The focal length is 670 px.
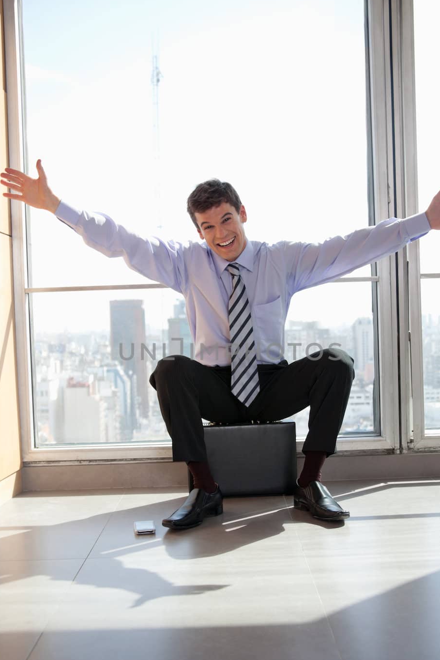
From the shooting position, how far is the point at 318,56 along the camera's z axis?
10.2 feet

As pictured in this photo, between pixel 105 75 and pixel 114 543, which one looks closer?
pixel 114 543

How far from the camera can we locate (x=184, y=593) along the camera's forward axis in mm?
1669

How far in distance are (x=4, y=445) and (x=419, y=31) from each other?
260cm

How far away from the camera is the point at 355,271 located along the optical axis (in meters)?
3.11

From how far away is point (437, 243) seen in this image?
10.1 ft

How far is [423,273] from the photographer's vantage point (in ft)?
10.0

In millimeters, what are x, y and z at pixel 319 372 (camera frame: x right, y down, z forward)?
(380, 161, 2546)

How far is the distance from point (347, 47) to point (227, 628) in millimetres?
2638

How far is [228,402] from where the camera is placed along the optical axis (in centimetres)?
266

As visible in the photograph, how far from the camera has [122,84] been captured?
3.11m

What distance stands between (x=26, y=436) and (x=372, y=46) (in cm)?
236

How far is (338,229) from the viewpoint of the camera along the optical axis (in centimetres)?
310

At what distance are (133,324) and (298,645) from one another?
6.37ft

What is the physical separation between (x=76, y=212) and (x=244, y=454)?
114cm

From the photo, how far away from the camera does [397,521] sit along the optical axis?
228 centimetres

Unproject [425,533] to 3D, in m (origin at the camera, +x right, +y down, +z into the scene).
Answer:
(0.66, 0.65, 2.11)

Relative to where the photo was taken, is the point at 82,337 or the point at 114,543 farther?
the point at 82,337

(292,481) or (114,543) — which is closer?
(114,543)

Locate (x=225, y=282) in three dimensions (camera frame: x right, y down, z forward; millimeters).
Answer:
(22, -194, 2751)

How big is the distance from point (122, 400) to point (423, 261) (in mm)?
1523
